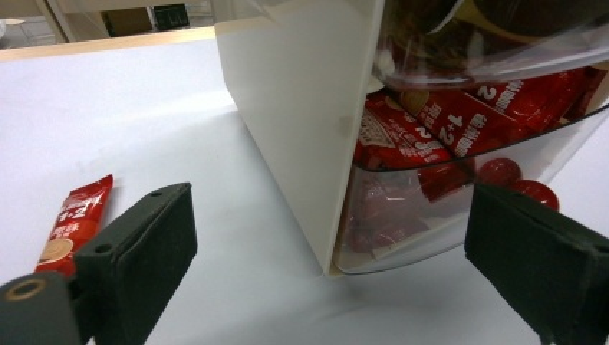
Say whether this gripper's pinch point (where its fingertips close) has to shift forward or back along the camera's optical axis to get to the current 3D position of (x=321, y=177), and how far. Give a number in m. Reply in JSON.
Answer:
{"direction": "back", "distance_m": 0.022}

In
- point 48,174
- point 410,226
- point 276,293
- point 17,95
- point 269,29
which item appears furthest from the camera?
point 17,95

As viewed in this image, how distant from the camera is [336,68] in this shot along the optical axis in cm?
6.1

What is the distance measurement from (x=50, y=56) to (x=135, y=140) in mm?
173

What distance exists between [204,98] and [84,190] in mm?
109

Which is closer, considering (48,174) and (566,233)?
(566,233)

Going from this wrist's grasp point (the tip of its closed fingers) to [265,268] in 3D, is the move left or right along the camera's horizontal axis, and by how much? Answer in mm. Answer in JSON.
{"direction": "left", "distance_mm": 28}

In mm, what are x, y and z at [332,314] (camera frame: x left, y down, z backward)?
(-12, 60, -133)

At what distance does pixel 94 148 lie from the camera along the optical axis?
0.662ft

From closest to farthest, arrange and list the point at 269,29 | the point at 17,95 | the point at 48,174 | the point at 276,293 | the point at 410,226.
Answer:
the point at 269,29 → the point at 410,226 → the point at 276,293 → the point at 48,174 → the point at 17,95

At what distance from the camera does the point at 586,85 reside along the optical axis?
119 mm

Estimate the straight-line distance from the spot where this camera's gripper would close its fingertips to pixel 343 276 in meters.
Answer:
0.05

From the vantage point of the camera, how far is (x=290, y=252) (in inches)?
6.02

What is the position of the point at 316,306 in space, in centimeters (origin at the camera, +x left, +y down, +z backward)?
(-0.5, 5.8, -13.5)

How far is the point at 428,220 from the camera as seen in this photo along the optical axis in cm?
10.5

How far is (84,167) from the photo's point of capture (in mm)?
189

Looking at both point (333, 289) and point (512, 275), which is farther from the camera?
point (333, 289)

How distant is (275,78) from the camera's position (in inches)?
3.87

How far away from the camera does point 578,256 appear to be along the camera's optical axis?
61 millimetres

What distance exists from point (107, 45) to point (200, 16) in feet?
6.63

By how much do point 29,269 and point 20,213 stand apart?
0.04 meters

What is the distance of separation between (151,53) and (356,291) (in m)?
0.28

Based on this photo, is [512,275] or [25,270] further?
[25,270]

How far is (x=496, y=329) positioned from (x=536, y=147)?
8.2 centimetres

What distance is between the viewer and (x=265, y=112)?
0.462 feet

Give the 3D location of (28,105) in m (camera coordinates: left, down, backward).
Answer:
(0.208, -0.051, -0.233)

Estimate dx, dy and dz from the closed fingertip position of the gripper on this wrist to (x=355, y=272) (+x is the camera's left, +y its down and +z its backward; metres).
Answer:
(-0.011, 0.032, -0.011)
